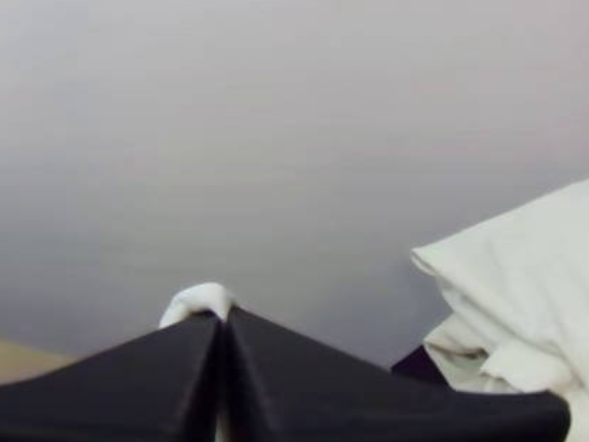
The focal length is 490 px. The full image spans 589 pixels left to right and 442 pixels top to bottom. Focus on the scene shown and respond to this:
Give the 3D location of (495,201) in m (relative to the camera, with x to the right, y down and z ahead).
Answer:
(0.202, -0.017, 0.465)

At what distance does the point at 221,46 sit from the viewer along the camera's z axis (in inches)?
17.62

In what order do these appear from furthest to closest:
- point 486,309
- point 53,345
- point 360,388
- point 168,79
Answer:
1. point 53,345
2. point 168,79
3. point 486,309
4. point 360,388

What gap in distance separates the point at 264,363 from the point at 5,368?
22.14 inches

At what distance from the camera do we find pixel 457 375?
0.312 m

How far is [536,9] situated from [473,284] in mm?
286

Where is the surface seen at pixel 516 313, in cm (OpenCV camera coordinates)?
(12.9, 5.4, 26.2)

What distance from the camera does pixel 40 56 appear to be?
47.0cm

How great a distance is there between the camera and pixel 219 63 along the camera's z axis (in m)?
0.453

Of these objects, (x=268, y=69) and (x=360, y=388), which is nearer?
(x=360, y=388)

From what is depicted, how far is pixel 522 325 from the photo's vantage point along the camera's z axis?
0.830 feet

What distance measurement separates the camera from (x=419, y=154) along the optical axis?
1.512ft

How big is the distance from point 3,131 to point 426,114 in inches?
18.71

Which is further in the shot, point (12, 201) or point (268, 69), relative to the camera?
point (12, 201)

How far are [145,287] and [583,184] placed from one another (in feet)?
1.533

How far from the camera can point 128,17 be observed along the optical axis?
445mm

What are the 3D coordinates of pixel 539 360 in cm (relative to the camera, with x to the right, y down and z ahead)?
(13.4, 7.6, 23.5)

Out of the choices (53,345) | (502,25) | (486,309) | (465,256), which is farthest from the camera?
(53,345)

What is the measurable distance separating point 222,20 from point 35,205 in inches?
12.48

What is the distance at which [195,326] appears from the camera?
0.278ft

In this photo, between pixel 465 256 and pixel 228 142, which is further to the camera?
pixel 228 142

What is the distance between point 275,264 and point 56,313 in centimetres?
30.7

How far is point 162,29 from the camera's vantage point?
0.446 meters
